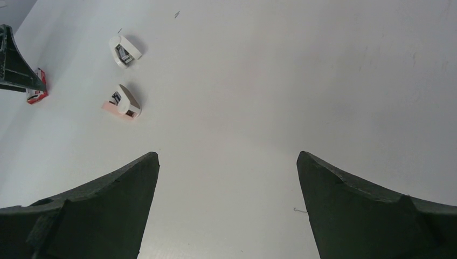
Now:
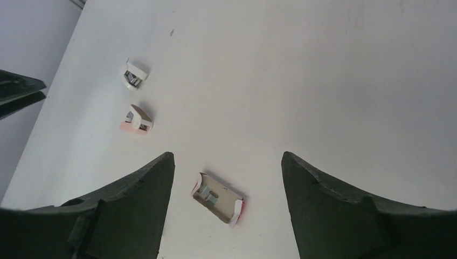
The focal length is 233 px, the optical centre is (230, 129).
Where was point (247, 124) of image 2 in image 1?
[247, 131]
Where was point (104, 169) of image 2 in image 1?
[79, 147]
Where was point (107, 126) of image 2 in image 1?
[87, 101]
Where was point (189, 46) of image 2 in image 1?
[193, 33]
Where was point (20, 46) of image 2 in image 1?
out of view
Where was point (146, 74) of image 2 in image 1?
[141, 54]
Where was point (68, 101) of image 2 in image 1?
[38, 61]
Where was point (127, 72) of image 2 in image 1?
[119, 46]
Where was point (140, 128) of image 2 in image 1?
[126, 113]
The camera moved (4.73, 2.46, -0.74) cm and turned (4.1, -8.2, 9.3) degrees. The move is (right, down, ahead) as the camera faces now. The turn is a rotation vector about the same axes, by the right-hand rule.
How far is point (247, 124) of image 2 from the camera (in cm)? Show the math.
In image 1: (247, 131)
Lens distortion: small
Without the rotation = (247, 131) rotated by (-4.1, 8.2, -9.3) degrees = (283, 142)
Disparity in x = 283 − 247 = 36 px
Pixels from centre = 283 − 230 = 53 px
Depth = (focal length × move right − pixels from centre × move ahead) / disparity = (233 × 4.73 − 53 × (-0.74)) / 36 = (1102.09 − (-39.22)) / 36 = 1141.31 / 36 = 31.7 cm
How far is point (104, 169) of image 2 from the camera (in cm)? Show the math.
In image 1: (79, 147)
Lens distortion: small
Without the rotation = (79, 147) rotated by (-4.1, 8.2, -9.3) degrees = (127, 182)
Disparity in x = 127 − 104 = 23 px
Pixels from centre = 127 − 230 = -103 px
Depth = (focal length × move right − pixels from centre × move ahead) / disparity = (233 × 4.73 − (-103) × (-0.74)) / 23 = (1102.09 − 76.22) / 23 = 1025.87 / 23 = 44.6 cm
